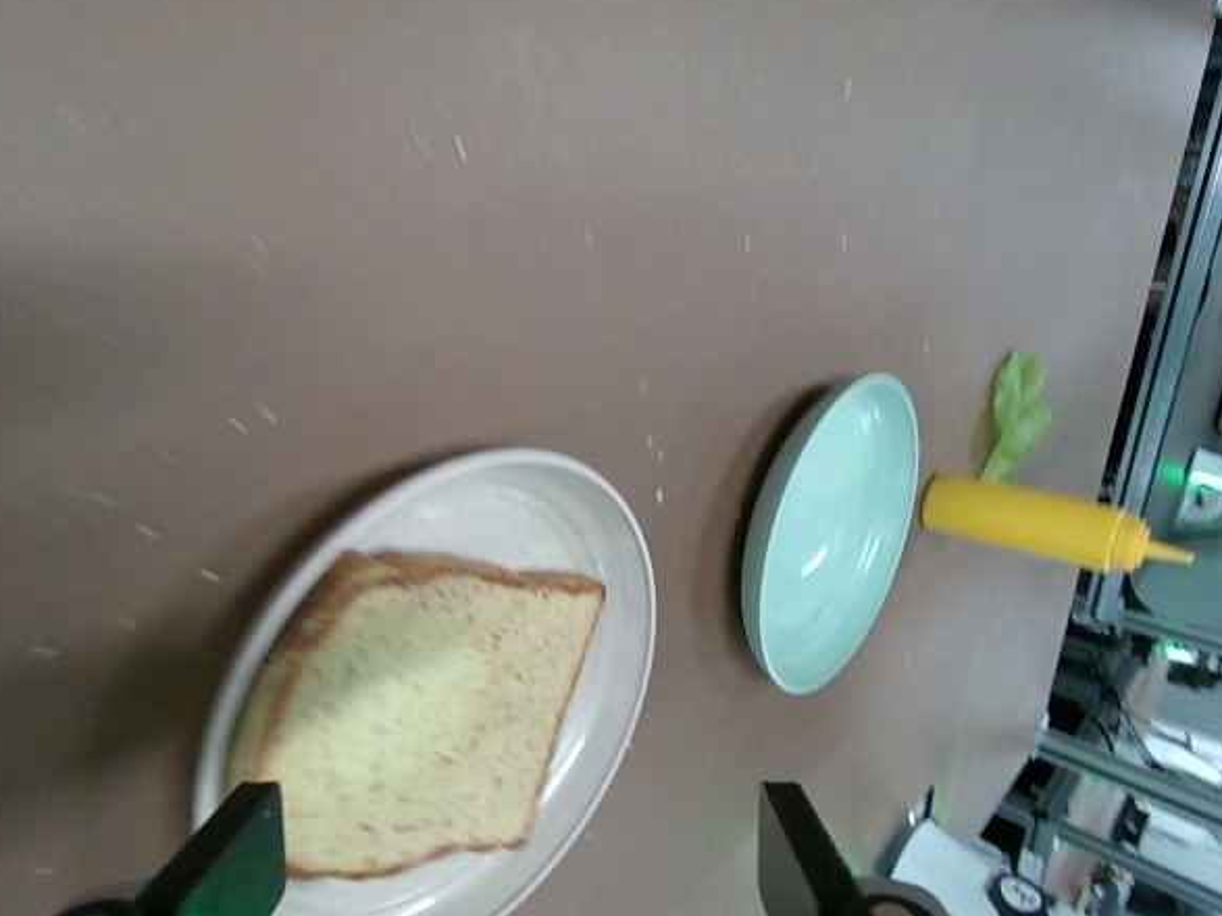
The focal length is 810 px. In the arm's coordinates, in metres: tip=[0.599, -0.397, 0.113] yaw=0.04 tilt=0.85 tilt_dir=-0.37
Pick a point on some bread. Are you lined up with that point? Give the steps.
Bread: at (409, 702)
Going straight down, the gripper lands at: (269, 615)
Error right in the image: about 0.035 m
Error up in the image: about -0.044 m
Image right, in the arm's axes = (cos(yaw), sin(yaw)) = (cos(0.04), sin(0.04)) = (0.999, 0.040)
Image up, in the arm's axes = (-sin(yaw), cos(yaw)) = (-0.040, 0.999)
Move = error right * image right + error up * image up = 0.035 * (0.999, 0.040) + (-0.044) * (-0.040, 0.999) = (0.037, -0.043) m
Target = tip + move = (0.599, -0.397) + (0.037, -0.043) = (0.636, -0.440) m
Distance to move = sqrt(0.037^2 + (-0.043)^2) = 0.057 m
Lined up (within 0.02 m)? 0.057 >= 0.02, so no
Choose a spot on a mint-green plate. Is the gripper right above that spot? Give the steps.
Mint-green plate: at (829, 525)
Going straight down, the gripper lands at: (269, 615)
Error right in the image: about 0.374 m
Error up in the image: about -0.105 m (as if seen from straight overhead; perspective puts the point's pixel above the landing spot)
Image right, in the arm's axes = (cos(yaw), sin(yaw)) = (cos(0.04), sin(0.04)) = (0.999, 0.040)
Image up, in the arm's axes = (-sin(yaw), cos(yaw)) = (-0.040, 0.999)
Move = error right * image right + error up * image up = 0.374 * (0.999, 0.040) + (-0.105) * (-0.040, 0.999) = (0.378, -0.090) m
Target = tip + move = (0.599, -0.397) + (0.378, -0.090) = (0.977, -0.487) m
Distance to move = sqrt(0.378^2 + (-0.090)^2) = 0.389 m
Lined up (within 0.02 m)? 0.389 >= 0.02, so no
